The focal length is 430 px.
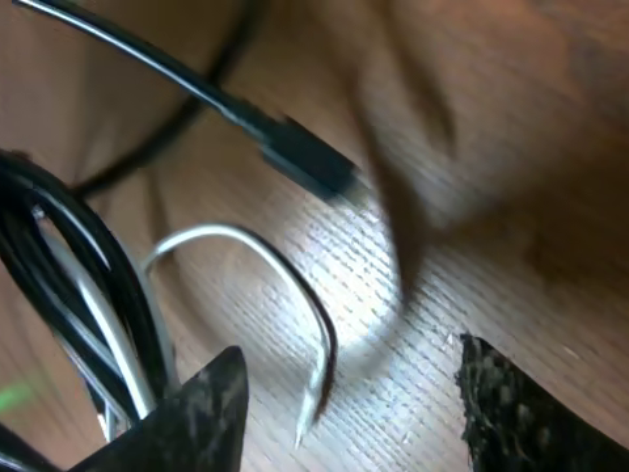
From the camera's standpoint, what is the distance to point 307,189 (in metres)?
0.138

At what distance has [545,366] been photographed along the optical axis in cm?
11.4

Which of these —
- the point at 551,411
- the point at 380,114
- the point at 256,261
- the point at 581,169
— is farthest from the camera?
the point at 256,261

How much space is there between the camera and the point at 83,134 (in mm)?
183

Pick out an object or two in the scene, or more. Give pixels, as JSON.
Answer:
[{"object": "white cord", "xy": [281, 264]}]

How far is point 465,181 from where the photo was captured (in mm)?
114

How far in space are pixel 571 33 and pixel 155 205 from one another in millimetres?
149

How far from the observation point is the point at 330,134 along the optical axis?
13.1 cm

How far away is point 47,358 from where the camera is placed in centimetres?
23.1

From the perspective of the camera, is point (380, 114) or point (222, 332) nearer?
point (380, 114)

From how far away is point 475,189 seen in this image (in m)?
0.114

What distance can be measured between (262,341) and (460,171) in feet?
0.307

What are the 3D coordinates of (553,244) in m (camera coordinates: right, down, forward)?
(0.063, 0.002, 0.107)

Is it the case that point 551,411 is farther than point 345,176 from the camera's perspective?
No

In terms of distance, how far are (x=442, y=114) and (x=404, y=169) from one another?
0.018 metres

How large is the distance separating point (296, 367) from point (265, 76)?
0.330 feet

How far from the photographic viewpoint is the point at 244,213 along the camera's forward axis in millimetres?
152

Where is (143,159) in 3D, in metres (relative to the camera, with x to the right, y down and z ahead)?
(-0.066, -0.030, 0.170)
